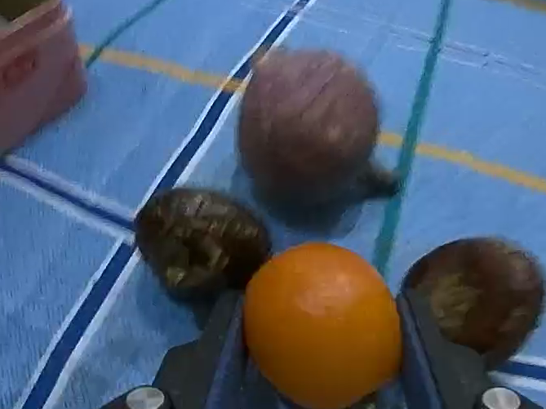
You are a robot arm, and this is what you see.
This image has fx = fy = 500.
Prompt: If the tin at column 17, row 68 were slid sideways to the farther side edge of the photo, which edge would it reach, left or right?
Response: right

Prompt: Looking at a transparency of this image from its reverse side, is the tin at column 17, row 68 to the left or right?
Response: right

